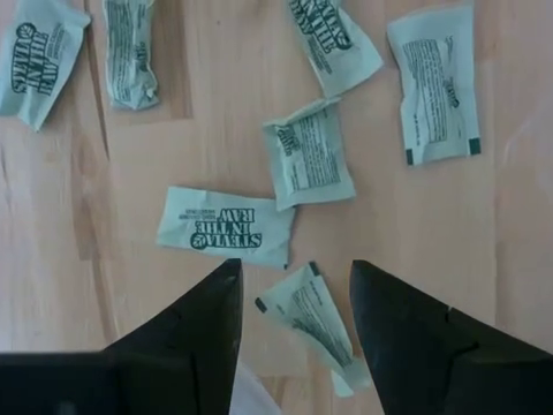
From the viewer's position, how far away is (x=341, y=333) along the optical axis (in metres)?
0.171

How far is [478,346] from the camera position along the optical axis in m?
0.061

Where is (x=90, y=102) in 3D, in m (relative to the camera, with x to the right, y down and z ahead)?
(-0.088, -0.050, 0.172)

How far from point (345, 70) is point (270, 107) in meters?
0.035

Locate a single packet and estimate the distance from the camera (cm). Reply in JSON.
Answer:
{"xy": [309, 317], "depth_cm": 17.3}

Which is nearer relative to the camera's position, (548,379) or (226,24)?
(548,379)

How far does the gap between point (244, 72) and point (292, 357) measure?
0.135 metres

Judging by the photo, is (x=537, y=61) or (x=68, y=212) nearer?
(x=537, y=61)

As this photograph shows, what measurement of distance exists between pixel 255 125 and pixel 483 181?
0.336 feet

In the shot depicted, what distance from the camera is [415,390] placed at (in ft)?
0.231

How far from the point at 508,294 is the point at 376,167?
83 millimetres

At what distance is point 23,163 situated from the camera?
178mm

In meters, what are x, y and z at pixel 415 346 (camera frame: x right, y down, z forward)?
(0.026, 0.026, 0.070)

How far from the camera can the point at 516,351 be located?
0.059 metres

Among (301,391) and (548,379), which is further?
(301,391)

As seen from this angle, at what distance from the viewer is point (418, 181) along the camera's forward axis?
16.5 centimetres

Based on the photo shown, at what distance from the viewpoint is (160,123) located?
0.171m

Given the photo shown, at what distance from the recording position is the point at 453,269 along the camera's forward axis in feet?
0.556
